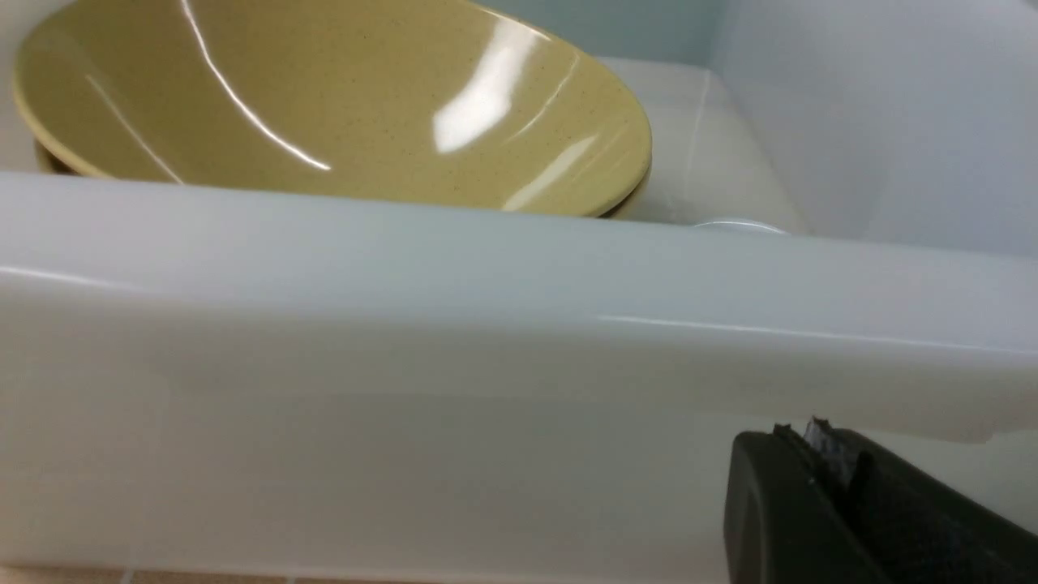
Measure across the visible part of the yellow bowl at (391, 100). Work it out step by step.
Actual size ≈ 21.9 cm
Edges: (15, 66), (646, 118)
Size in pixels = √((646 − 15)² + (118 − 66)²) = 633 px
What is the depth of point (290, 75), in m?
0.338
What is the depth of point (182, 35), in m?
0.300
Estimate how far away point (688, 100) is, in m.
0.543
